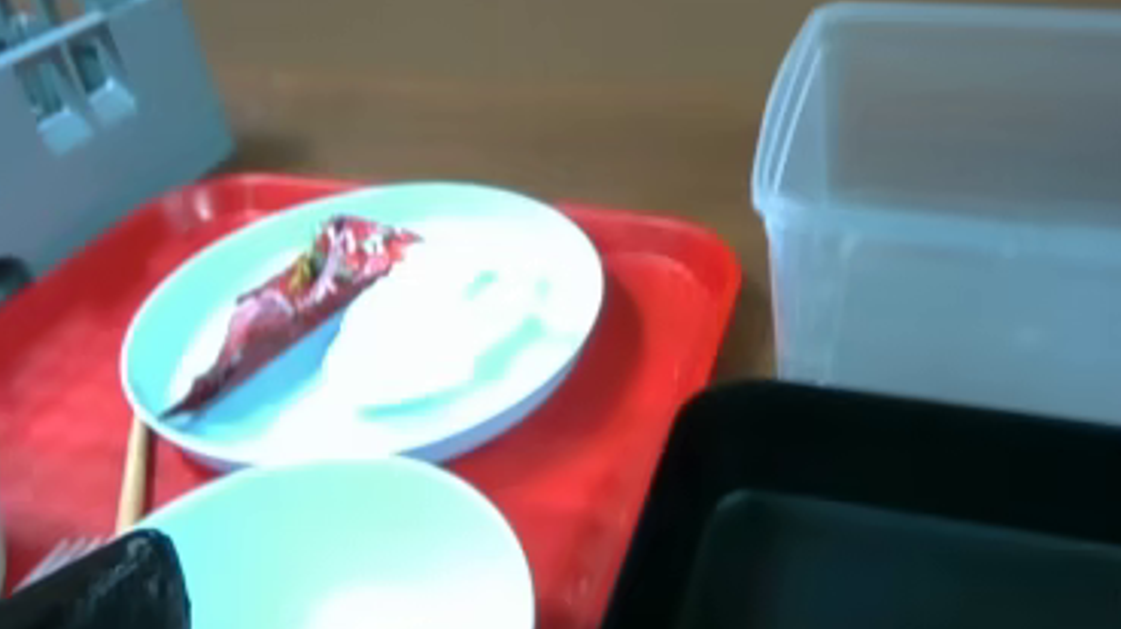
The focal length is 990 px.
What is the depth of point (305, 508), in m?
0.272
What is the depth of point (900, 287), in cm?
28.2
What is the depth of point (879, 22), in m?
0.408
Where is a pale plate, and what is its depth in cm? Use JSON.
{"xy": [414, 378], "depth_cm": 37.0}
